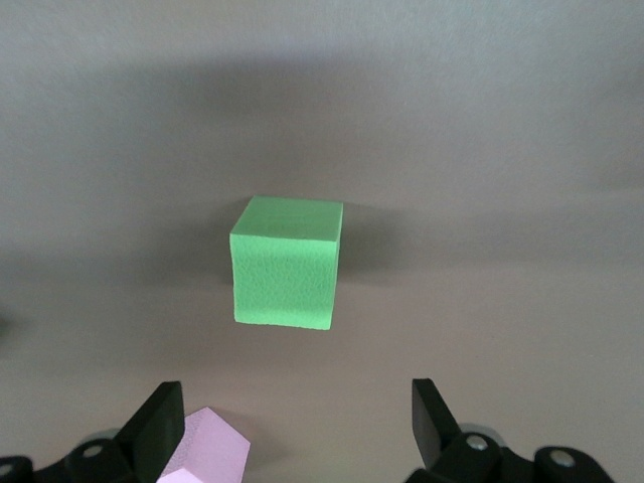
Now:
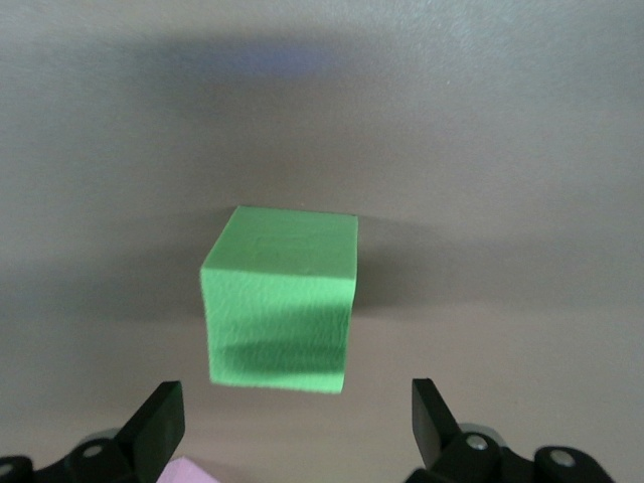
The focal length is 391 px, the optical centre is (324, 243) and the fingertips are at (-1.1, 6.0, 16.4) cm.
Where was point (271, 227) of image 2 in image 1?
[278, 210]
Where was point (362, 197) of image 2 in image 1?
[348, 188]
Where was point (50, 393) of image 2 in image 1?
[102, 350]
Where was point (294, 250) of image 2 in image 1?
[294, 224]
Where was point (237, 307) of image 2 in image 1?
[255, 262]
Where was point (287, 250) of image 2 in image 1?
[289, 224]
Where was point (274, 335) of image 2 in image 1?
[280, 283]
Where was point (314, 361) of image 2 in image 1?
[309, 302]
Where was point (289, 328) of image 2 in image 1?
[291, 277]
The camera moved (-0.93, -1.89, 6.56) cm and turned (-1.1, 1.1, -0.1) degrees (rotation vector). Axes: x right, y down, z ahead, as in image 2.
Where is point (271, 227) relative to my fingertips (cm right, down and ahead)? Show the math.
In image 1: (278, 210)
Lens distortion: small
Without the rotation = (278, 210) rotated by (1.1, -1.1, 0.1) degrees = (270, 202)
Shift in y = 202 - 227 = -25 px
Pixels from centre = 202 - 243 = -41 px
Depth = (focal length * move down - pixels from centre * move ahead) / shift = (391 * (-1.89) - (-41) * 6.56) / (-25) = (-738.99 - (-268.96)) / (-25) = -470.03 / (-25) = 18.8 cm
Right of the camera = (x - centre x) * depth / focal length = (271 - 324) * 18.8 / 391 = -2.5 cm
Down from the camera = (y - centre y) * depth / focal length = (227 - 243) * 18.8 / 391 = -0.8 cm
Offset = (right, down, depth) - fingertips = (-2.5, -0.8, 18.8) - (-1.1, 6.0, 16.4) = (-1.4, -6.8, 2.4) cm
Between the fingers? no
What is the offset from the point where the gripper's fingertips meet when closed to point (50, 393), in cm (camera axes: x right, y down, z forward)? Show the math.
In image 1: (102, 350)
Lens distortion: small
Without the rotation = (102, 350) rotated by (1.1, -1.1, 0.1) degrees = (93, 343)
Shift in y = 343 - 393 = -50 px
Pixels from centre = 343 - 243 = 100 px
Depth = (focal length * move down - pixels from centre * move ahead) / shift = (391 * (-1.89) - 100 * 6.56) / (-50) = (-738.99 - 656) / (-50) = -1394.99 / (-50) = 27.9 cm
Right of the camera ≈ -19.8 cm
Down from the camera ≈ 11.0 cm
Offset = (right, down, depth) - fingertips = (-19.8, 11.0, 27.9) - (-1.1, 6.0, 16.4) = (-18.7, 5.0, 11.5) cm
Between the fingers? no
